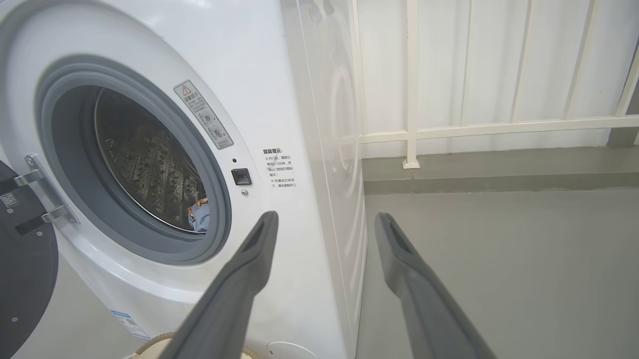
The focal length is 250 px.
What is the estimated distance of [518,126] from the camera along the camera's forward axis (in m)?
0.972

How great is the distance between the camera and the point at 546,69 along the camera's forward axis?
2.880ft

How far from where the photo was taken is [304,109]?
0.241 metres

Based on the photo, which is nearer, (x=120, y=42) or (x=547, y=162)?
(x=120, y=42)

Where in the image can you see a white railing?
(479,127)

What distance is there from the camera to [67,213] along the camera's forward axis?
434 millimetres

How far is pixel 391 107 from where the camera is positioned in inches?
43.90

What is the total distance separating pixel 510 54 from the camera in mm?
892

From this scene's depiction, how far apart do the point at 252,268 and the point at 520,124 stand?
1270 mm

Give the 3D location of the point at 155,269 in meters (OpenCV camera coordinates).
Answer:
(-0.311, 0.134, 0.465)

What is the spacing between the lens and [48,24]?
25.9 cm

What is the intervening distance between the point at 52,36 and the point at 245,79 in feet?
0.860

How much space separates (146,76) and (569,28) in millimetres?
1293

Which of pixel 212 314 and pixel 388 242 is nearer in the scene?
pixel 212 314

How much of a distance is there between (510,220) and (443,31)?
0.759m

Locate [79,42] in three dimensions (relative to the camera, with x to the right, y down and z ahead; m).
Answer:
(-0.271, -0.180, 0.265)

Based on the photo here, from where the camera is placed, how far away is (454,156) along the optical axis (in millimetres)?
1181
